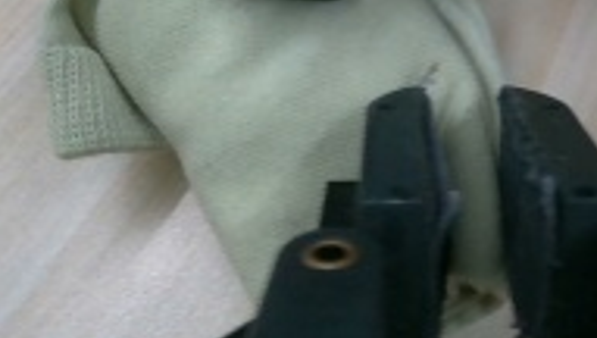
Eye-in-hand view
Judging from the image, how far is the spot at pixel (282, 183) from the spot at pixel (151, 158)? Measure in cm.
4.7 cm
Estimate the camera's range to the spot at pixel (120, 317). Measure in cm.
12.6 cm
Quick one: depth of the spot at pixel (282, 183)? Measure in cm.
9.6 cm
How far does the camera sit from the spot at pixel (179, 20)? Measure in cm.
9.9 cm
